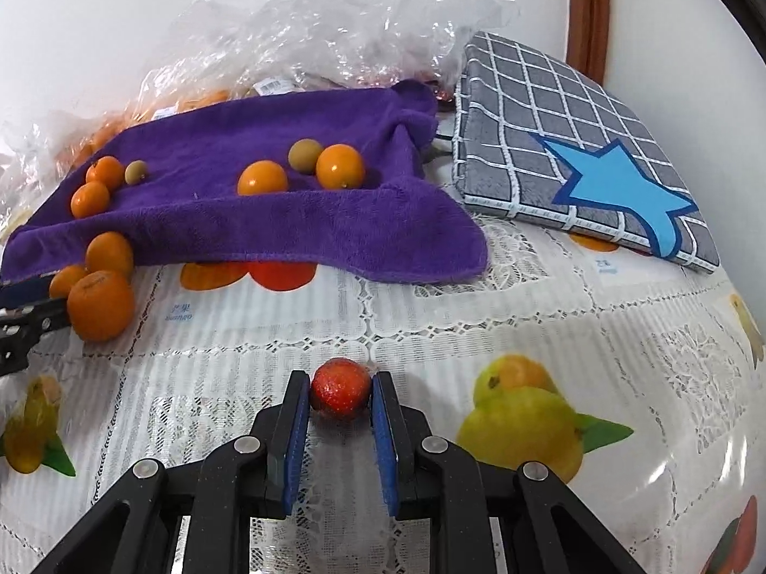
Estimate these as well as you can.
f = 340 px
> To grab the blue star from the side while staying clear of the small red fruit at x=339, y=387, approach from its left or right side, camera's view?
right
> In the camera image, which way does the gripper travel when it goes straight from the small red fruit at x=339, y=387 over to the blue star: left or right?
right
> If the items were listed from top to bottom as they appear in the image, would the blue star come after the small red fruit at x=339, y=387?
no
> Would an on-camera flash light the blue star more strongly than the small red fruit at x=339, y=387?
no
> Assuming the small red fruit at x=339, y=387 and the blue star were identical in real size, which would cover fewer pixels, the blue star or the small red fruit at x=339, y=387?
the blue star
